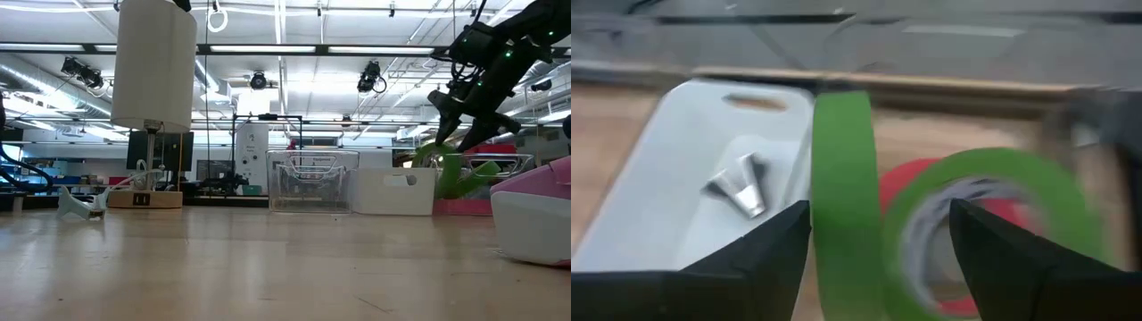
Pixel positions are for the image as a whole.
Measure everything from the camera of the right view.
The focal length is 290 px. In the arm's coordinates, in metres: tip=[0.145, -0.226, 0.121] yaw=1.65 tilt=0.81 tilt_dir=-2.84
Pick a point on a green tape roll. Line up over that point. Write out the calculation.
Green tape roll: pixel (842, 200)
Spot straight below the gripper: (900, 245)
Error right in the picture ≈ -0.012 m
Error up in the picture ≈ 0.001 m
Picture right, in the arm's axes = (cos(yaw), sin(yaw)) = (cos(1.65), sin(1.65)) = (-0.079, 0.997)
Picture up, in the arm's axes = (-sin(yaw), cos(yaw)) = (-0.997, -0.079)
Move = error right * picture right + error up * picture up = -0.012 * (-0.079, 0.997) + 0.001 * (-0.997, -0.079) = (0.000, -0.012) m
New position = tip + move = (0.145, -0.226) + (0.000, -0.012) = (0.145, -0.238) m
Distance to move = sqrt(0.000^2 + (-0.012)^2) = 0.012 m
Lined up before the move (within 0.02 m)? 0.012 < 0.02, so yes
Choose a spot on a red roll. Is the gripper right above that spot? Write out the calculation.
Red roll: pixel (893, 180)
Spot straight below the gripper: (900, 245)
Error right in the picture ≈ -0.004 m
Error up in the picture ≈ 0.049 m
Picture right, in the arm's axes = (cos(yaw), sin(yaw)) = (cos(1.65), sin(1.65)) = (-0.079, 0.997)
Picture up, in the arm's axes = (-sin(yaw), cos(yaw)) = (-0.997, -0.079)
Move = error right * picture right + error up * picture up = -0.004 * (-0.079, 0.997) + 0.049 * (-0.997, -0.079) = (-0.049, -0.008) m
New position = tip + move = (0.145, -0.226) + (-0.049, -0.008) = (0.096, -0.234) m
Distance to move = sqrt((-0.049)^2 + (-0.008)^2) = 0.050 m
Lined up (within 0.02 m)? 0.050 >= 0.02, so no
